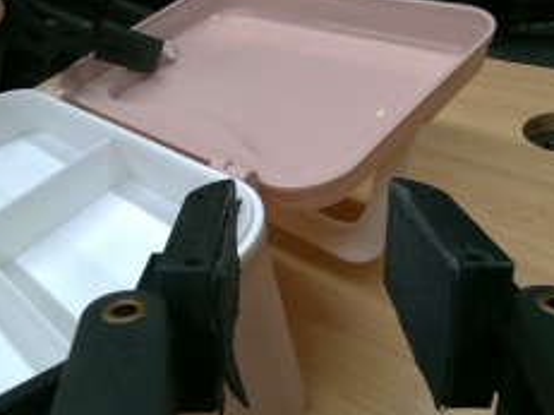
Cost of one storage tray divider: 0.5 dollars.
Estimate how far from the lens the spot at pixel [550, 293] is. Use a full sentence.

The distance from the camera to the spot at pixel [550, 293] is 6.9 cm.

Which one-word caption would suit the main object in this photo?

Box

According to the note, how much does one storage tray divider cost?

One divider costs 0.5 dollars.

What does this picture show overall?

Black robot gripper fingers are in front of an open pink storage box with a white divided tray, on a wooden table.

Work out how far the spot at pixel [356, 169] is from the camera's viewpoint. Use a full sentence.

Seen from the camera, the spot at pixel [356, 169] lies at a depth of 20.5 cm.

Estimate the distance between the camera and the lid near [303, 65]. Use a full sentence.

The distance between the camera and the lid near [303, 65] comes out to 30.2 cm.

